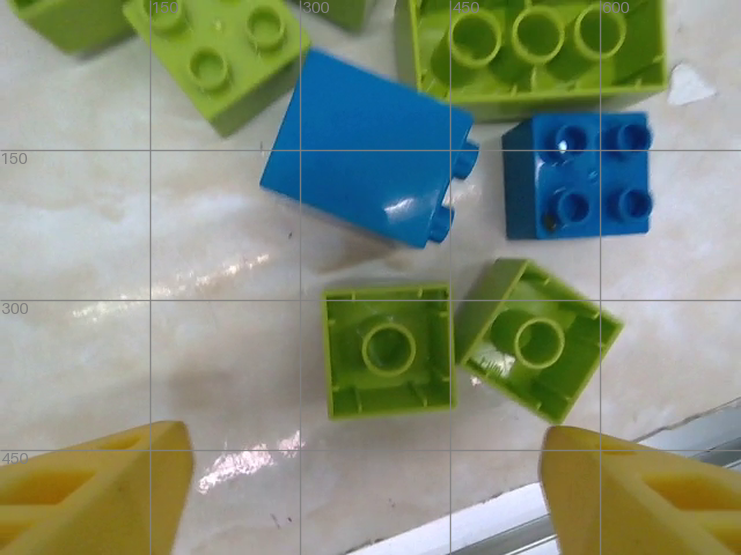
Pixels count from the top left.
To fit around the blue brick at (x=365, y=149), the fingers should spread 3.8cm.
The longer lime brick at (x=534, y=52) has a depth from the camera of 11.7cm.
